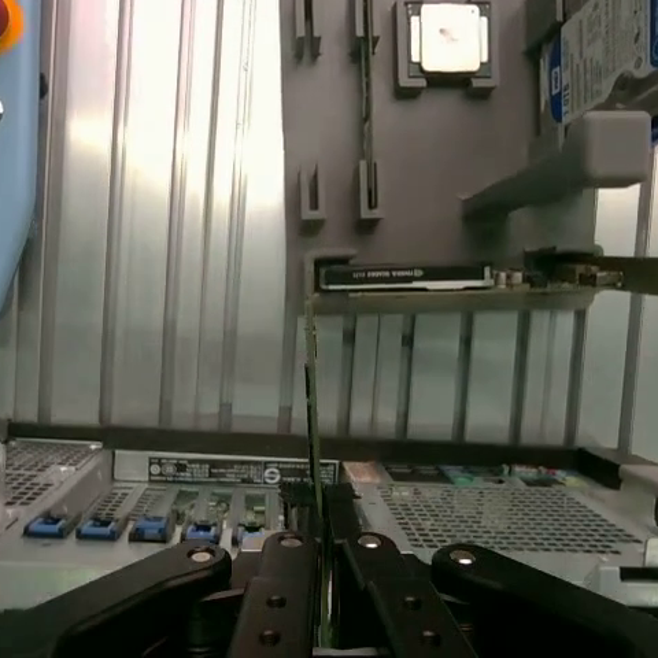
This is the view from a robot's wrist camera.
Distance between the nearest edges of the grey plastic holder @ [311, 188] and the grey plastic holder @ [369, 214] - 2 cm
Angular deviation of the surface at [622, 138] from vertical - 88°
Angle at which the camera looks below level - 83°
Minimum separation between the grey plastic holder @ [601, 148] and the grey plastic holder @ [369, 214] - 5 cm
